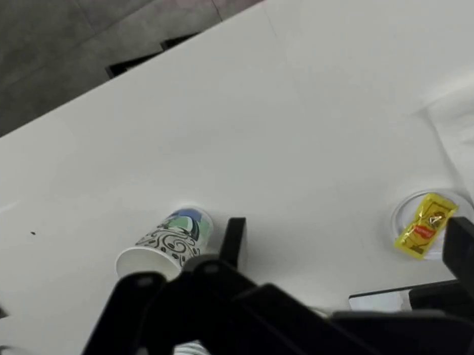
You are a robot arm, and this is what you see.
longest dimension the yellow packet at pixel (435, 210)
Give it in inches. 3.0 inches
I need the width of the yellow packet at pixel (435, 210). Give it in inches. 1.3 inches
